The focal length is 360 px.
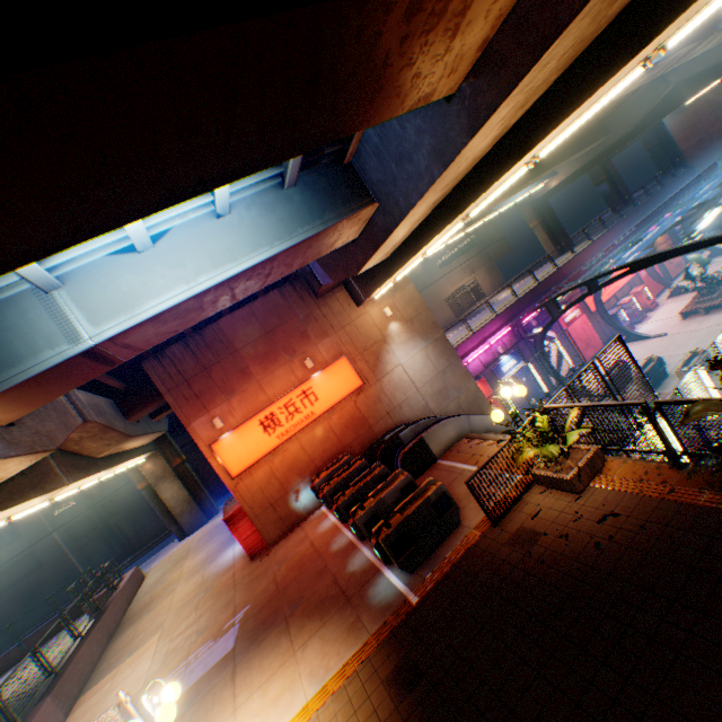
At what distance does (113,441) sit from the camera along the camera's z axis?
14.8 meters

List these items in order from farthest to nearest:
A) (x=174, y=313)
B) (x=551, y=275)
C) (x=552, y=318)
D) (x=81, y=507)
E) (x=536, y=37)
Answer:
(x=81, y=507), (x=551, y=275), (x=552, y=318), (x=174, y=313), (x=536, y=37)

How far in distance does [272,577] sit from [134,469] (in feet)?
59.2

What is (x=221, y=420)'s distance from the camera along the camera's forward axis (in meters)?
14.5

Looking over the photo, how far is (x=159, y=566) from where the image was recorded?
2219cm

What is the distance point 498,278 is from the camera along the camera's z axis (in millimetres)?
52344

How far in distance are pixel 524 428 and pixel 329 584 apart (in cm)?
647

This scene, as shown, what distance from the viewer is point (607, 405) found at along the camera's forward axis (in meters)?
7.09

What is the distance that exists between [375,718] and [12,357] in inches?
337

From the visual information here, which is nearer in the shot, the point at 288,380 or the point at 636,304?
the point at 288,380

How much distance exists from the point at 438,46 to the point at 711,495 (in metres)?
7.65

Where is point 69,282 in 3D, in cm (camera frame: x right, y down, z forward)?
(-557, -150, 690)

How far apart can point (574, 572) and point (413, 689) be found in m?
3.12

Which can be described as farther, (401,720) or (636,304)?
(636,304)

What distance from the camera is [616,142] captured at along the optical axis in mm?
32219

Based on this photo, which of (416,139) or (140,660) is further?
(140,660)

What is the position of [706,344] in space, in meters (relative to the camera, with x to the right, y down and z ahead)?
(19.61, -0.93, 20.47)

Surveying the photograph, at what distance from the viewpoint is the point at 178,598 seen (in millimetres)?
15289

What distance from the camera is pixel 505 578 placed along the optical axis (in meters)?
6.43

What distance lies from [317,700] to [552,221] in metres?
46.9

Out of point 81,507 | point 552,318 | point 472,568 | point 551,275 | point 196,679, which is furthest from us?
point 81,507

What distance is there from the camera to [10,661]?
21.6 metres

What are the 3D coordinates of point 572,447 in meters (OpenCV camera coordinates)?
(4.63, 1.89, 7.90)
